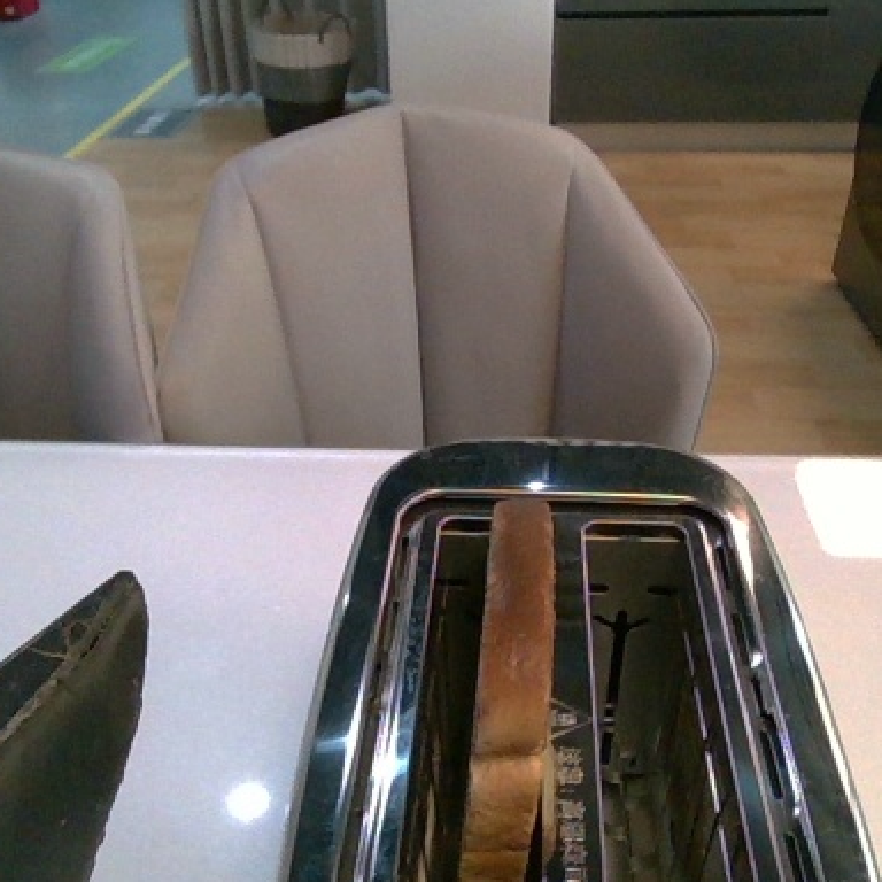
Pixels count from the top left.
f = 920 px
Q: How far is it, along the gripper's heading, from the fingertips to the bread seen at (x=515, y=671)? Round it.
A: 9 centimeters
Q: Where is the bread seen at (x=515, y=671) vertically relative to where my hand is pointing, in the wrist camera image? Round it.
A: down 11 centimeters
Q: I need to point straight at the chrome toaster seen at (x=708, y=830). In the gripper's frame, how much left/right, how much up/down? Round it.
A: right 7 centimeters, then down 19 centimeters
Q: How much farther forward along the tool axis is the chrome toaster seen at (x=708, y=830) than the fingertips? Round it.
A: 10 centimeters
